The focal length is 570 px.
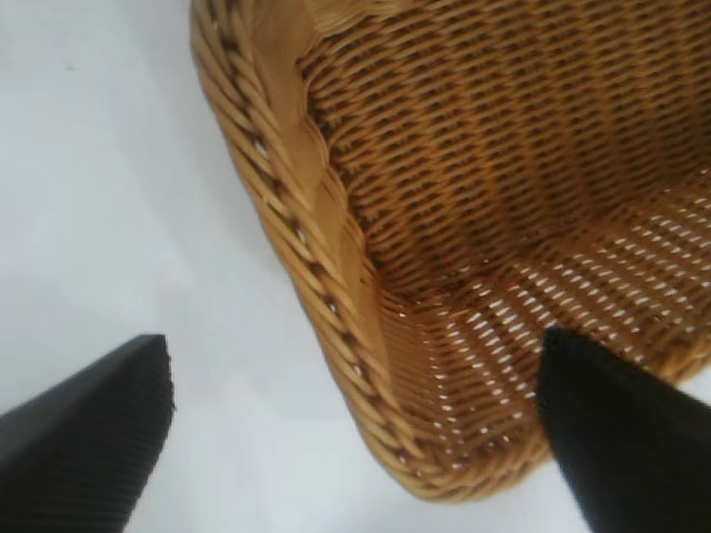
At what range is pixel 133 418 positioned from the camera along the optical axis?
0.342 ft

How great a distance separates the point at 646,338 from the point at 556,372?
0.118 metres

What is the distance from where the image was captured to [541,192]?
0.873 feet

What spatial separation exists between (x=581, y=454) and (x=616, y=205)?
7.79 inches

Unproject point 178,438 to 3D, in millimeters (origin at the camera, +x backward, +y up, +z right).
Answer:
(-264, -86, -84)

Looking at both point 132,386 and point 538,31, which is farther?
point 538,31

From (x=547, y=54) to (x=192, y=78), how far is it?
14.9cm

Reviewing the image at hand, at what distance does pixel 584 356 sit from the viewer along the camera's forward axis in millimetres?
104

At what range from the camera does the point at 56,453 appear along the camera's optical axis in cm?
7.9

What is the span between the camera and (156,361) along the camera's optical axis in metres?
0.114

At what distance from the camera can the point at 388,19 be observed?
0.743 ft

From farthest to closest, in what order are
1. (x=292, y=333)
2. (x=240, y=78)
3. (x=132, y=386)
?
(x=292, y=333), (x=240, y=78), (x=132, y=386)

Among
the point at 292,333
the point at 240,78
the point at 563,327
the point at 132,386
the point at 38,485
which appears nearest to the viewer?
the point at 38,485

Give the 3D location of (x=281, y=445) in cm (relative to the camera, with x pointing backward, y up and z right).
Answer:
(-27.9, -9.4, -3.9)

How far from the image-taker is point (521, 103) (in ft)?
0.823

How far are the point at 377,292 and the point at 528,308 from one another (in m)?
0.065

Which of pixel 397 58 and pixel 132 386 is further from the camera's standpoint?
pixel 397 58

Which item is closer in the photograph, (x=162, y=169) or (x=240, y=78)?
(x=240, y=78)

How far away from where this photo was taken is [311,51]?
8.71 inches

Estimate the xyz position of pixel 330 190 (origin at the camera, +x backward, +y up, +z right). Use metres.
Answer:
(-0.226, 0.024, -0.013)

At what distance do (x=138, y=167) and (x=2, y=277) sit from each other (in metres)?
0.068

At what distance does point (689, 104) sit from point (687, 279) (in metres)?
0.090

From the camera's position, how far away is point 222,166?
0.793 ft
